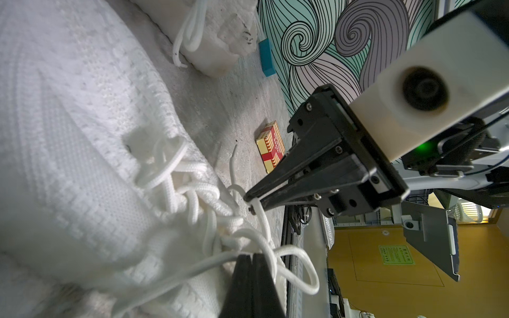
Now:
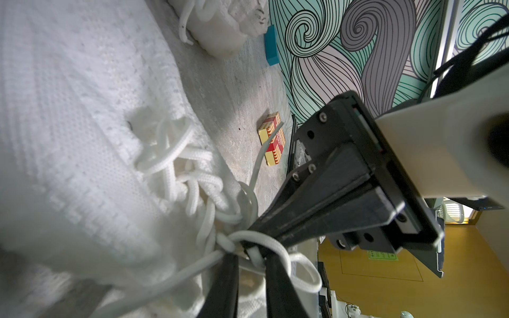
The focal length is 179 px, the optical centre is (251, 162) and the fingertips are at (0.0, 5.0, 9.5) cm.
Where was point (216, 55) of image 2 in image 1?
[210, 74]
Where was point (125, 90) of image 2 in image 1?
[123, 118]
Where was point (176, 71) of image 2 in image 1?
[168, 97]
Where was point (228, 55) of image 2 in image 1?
[222, 73]
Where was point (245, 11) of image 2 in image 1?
[233, 34]
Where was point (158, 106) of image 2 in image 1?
[153, 129]
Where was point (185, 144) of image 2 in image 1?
[180, 158]
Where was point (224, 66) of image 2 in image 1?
[219, 83]
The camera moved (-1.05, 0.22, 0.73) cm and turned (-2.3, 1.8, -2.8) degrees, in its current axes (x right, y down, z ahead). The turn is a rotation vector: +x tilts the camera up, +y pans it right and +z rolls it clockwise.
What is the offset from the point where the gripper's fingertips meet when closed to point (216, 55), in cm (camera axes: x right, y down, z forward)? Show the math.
Match in image 1: (210, 74)
Lens distortion: small
Corrected for the turn = (210, 74) rotated by (2.3, -1.8, 2.8) degrees = (208, 62)
Disparity in x = 208 - 216 = -8 px, too small to triangulate
Estimated depth ≈ 18.7 cm
Right of the camera ≈ -3.7 cm
Down from the camera ≈ -10.5 cm
From the fingertips = (right, down, depth) - fingertips = (-3.7, -10.5, 18.7) - (0.0, 5.0, 9.5) = (-3.7, -15.5, 9.2) cm
Between the fingers? no
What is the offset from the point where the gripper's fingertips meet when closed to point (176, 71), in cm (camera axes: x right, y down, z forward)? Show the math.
Match in image 1: (168, 97)
Lens distortion: small
Corrected for the turn = (168, 97) rotated by (2.3, -1.8, 2.8) degrees = (163, 83)
Disparity in x = 163 - 176 = -13 px
Pixels from centre = 163 - 251 = -88 px
Depth = (focal length * move right - pixels from centre * move ahead) / disparity = (179 * (-1.05) - (-88) * 0.73) / (-13) = (-187.95 - (-64.24)) / (-13) = -123.71 / (-13) = 9.5 cm
Right of the camera ≈ -4.0 cm
Down from the camera ≈ -4.5 cm
From the fingertips = (right, down, depth) - fingertips = (-4.0, -4.5, 9.5) - (0.0, 5.0, 9.5) = (-4.0, -9.5, 0.0) cm
Between the fingers? no
